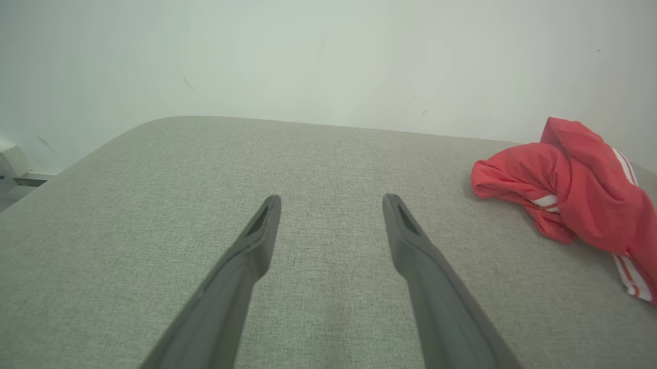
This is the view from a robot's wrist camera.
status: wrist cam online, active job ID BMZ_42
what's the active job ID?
BMZ_42
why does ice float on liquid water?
Ice is less dense than liquid water because its molecules are spaced farther apart in the crystal structure.
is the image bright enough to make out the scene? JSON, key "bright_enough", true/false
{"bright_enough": true}
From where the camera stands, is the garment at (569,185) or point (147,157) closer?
garment at (569,185)
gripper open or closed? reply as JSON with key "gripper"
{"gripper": "open"}
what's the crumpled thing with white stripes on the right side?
It's a bunched-up piece of red fabric, probably a garment.
